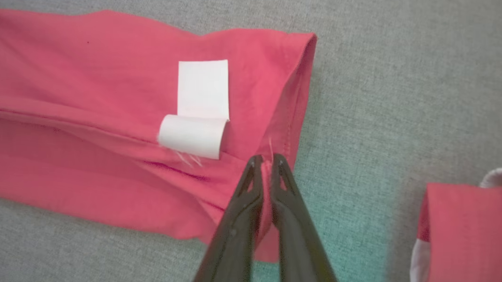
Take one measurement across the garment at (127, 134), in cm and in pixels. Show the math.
True size ≈ 12.2 cm
Edge pixels: (117, 225), (140, 17)
Apparent size = √((140 − 117)² + (225 − 17)²) = 209 px
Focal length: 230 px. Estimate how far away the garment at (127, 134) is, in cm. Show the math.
Distance from the camera = focal length × true size ÷ apparent size = 230 × 12.2 ÷ 209 = 13.4 cm
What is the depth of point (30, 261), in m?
0.129
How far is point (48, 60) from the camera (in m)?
0.134
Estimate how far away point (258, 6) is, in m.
0.159
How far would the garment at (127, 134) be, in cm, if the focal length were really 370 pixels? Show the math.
Distance from the camera = focal length × true size ÷ apparent size = 370 × 12.2 ÷ 209 = 21.6 cm
